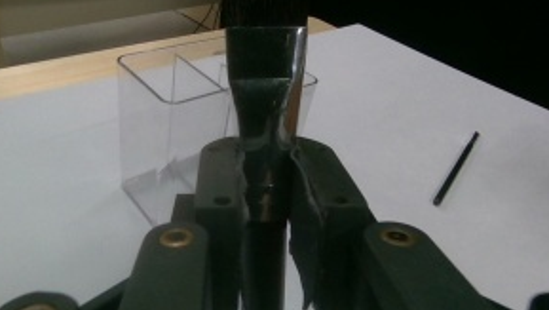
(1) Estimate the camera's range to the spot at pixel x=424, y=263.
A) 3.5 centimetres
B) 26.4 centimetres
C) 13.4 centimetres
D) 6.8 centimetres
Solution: D) 6.8 centimetres
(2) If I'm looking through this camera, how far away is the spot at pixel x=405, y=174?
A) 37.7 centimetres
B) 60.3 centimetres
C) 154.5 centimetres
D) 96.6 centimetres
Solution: A) 37.7 centimetres
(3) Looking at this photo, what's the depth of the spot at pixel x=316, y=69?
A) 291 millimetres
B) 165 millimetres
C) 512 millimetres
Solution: C) 512 millimetres
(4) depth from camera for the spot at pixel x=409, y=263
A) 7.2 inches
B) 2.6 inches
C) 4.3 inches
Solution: B) 2.6 inches
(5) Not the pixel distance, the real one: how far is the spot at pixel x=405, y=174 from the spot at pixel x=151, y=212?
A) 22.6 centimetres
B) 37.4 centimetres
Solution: A) 22.6 centimetres
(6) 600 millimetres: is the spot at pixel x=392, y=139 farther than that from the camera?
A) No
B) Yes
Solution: A) No
